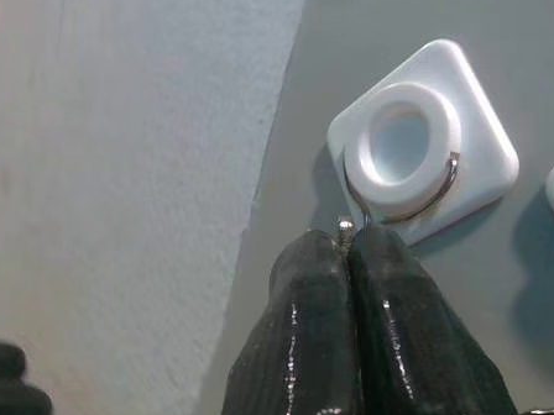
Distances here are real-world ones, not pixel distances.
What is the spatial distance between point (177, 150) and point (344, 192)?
3.77 inches

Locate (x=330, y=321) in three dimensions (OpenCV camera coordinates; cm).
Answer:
(0.7, 1.5, 6.5)

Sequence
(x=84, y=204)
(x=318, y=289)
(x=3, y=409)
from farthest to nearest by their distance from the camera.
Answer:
(x=84, y=204), (x=3, y=409), (x=318, y=289)

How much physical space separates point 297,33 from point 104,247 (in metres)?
0.139

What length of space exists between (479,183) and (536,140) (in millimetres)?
14

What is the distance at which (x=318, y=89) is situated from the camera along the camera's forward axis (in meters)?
0.157

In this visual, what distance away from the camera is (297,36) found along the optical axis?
170mm

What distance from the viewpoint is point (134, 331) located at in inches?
8.35

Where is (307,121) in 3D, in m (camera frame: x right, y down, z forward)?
(0.010, -0.027, 0.158)

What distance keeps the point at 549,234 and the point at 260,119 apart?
4.14 inches

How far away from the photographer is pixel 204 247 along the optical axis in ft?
0.613

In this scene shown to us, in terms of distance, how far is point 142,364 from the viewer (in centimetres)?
20.4

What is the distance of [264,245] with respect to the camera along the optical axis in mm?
164

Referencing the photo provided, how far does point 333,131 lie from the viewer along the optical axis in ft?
0.474

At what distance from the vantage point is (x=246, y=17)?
0.636 ft

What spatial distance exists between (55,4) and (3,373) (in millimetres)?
260

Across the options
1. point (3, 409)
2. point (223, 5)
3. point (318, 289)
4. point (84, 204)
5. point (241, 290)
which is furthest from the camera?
point (84, 204)

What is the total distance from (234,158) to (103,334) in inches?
4.32

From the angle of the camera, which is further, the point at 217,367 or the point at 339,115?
the point at 217,367

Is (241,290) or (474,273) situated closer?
(474,273)

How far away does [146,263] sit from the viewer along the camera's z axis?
213 millimetres

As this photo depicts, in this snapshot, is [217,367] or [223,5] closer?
[217,367]

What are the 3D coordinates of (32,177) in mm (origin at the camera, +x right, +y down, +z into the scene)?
(-157, -19, 330)
